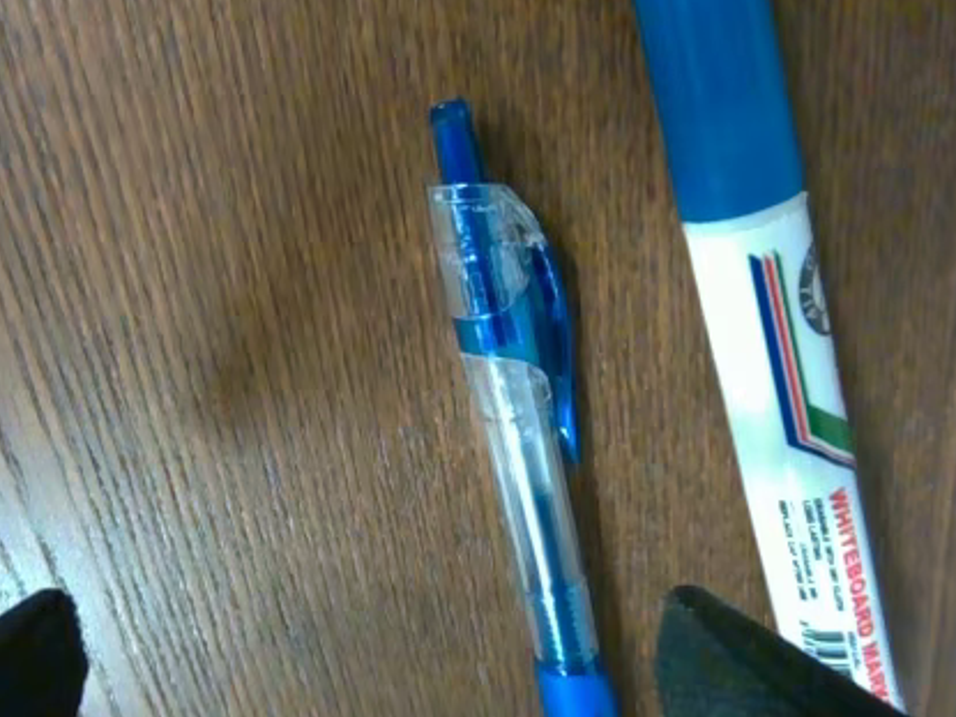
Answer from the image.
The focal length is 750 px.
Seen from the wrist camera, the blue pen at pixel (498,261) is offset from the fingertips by 0.017 m right.
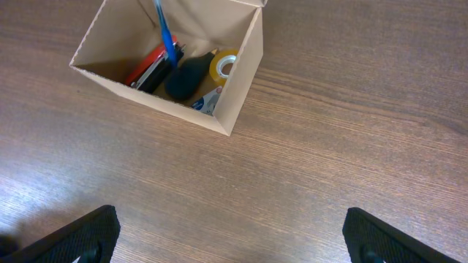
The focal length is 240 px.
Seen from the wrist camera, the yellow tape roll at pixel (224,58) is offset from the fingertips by 0.012 m left.
